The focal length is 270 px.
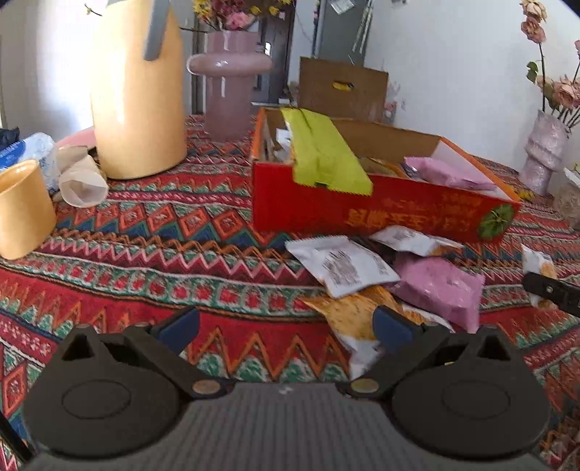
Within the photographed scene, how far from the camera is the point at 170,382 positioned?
0.056m

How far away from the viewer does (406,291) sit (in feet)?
0.613

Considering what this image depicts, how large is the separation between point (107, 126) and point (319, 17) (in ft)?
9.786

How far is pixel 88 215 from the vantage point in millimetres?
245

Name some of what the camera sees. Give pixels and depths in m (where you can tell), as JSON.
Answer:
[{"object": "pink packet", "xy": [439, 286], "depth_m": 0.187}, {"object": "red box", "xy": [363, 214], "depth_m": 0.241}, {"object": "pink vase", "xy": [228, 83], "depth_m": 0.390}, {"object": "lime-green packet", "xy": [326, 152], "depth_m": 0.180}, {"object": "tissue pack", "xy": [29, 149]}, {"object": "orange cracker packet", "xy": [355, 319], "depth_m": 0.151}]

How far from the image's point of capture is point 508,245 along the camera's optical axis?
0.285 metres

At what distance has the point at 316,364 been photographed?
0.507 feet

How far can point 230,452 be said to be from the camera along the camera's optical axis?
38 mm

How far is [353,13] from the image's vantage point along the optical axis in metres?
2.057

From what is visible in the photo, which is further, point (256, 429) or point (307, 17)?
point (307, 17)

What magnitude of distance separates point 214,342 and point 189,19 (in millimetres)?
3459

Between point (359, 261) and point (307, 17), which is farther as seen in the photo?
point (307, 17)

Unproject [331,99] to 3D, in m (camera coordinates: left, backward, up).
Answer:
(-0.191, -1.051, 0.615)

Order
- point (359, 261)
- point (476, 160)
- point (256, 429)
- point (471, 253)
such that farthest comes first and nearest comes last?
1. point (476, 160)
2. point (471, 253)
3. point (359, 261)
4. point (256, 429)

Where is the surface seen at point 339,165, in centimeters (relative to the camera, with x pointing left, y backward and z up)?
(-3.7, -18.3, 5.3)

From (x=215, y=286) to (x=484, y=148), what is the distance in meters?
1.252

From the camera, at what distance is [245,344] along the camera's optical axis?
161 mm

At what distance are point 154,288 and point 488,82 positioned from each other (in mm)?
1395
